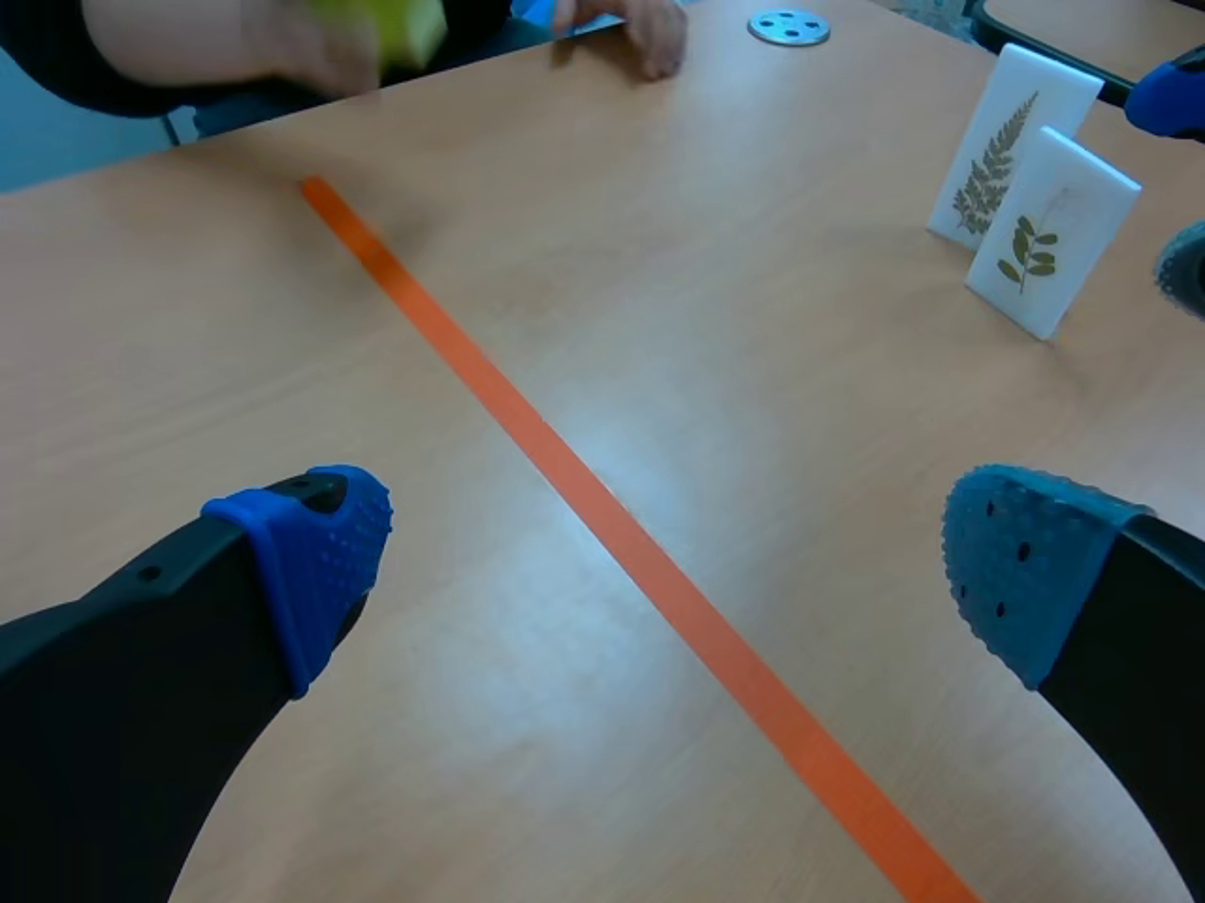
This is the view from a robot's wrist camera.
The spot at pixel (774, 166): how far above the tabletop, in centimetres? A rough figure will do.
0 centimetres.
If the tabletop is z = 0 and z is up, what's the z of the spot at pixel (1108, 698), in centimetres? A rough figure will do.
20 centimetres.
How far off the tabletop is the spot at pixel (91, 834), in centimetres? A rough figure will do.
21 centimetres.
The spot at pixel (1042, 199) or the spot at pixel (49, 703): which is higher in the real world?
The spot at pixel (49, 703).
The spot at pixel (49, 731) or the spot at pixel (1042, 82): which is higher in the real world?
The spot at pixel (49, 731).
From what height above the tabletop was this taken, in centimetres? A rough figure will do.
28 centimetres.
